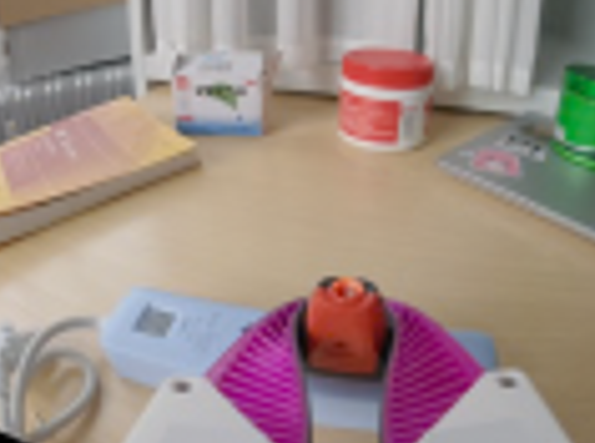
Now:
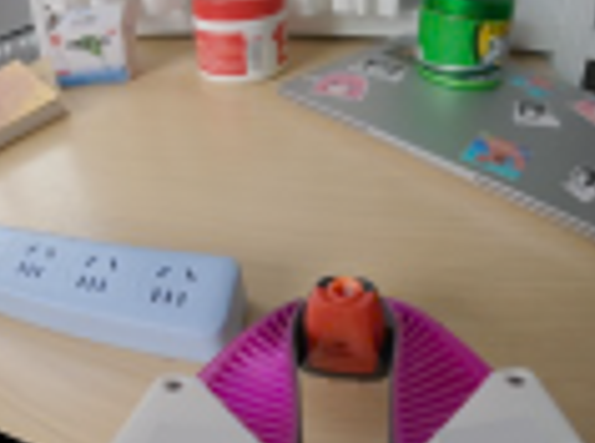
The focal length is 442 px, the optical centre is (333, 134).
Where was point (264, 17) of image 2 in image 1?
[419, 88]
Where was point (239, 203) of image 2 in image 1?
[435, 277]
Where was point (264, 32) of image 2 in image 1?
[419, 103]
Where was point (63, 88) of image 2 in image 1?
[186, 135]
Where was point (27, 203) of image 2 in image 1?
[181, 265]
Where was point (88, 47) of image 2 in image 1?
[220, 96]
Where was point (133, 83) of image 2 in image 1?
[267, 138]
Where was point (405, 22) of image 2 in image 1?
[533, 100]
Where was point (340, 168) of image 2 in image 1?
[516, 243]
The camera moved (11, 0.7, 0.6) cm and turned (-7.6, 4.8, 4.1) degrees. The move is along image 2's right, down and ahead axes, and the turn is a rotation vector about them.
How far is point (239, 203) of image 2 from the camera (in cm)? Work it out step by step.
Match in image 1: (435, 277)
Lens distortion: too large to triangulate
Depth: about 28.4 cm
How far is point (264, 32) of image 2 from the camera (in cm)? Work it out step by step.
Match in image 1: (419, 103)
Lens distortion: small
Without the rotation = (419, 103) rotated by (7.6, -4.8, -4.1) degrees = (378, 39)
Parallax in x = 378 - 264 = 114 px
Pixels from centre = 378 - 333 = 45 px
Depth = (focal length * move right - pixels from centre * move ahead) / parallax = (442 * 11 - 45 * 0.6) / 114 = (4862 - 27) / 114 = 4835 / 114 = 42.4 cm
